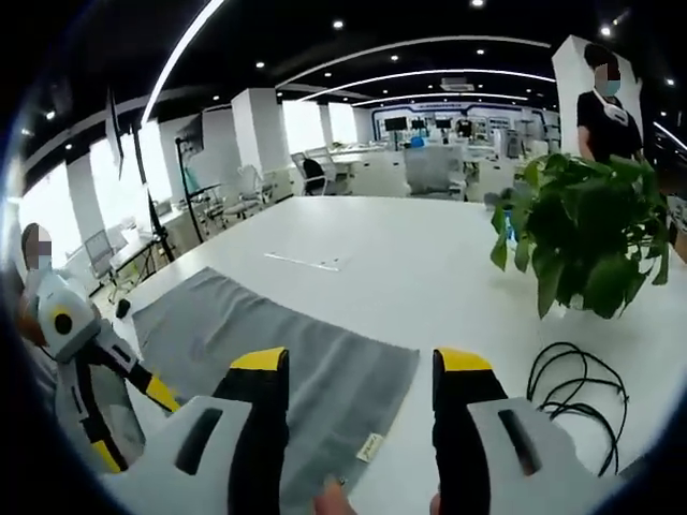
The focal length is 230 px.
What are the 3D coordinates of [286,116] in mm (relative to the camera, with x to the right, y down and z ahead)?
(-1769, -3464, 4940)

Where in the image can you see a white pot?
[576,303]

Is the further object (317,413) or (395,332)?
(395,332)

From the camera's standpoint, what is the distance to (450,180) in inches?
84.65

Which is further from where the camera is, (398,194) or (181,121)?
(181,121)

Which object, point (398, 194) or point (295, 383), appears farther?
point (398, 194)

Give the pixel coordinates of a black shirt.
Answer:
[605,137]

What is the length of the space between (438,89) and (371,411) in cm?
728.1

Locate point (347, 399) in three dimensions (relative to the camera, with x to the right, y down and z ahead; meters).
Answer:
(-0.010, 0.199, 0.257)

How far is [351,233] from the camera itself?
0.729 metres

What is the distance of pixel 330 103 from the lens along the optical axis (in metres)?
5.598

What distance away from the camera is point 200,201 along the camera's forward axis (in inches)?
84.63

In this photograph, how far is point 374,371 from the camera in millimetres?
293

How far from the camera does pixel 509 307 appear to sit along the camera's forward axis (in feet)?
1.136

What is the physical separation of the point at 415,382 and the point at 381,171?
8.794ft

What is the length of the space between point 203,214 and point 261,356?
272.5 cm

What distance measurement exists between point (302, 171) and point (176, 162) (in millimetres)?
3278

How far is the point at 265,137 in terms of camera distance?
4050mm

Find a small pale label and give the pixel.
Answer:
[368,446]

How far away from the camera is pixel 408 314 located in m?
0.386
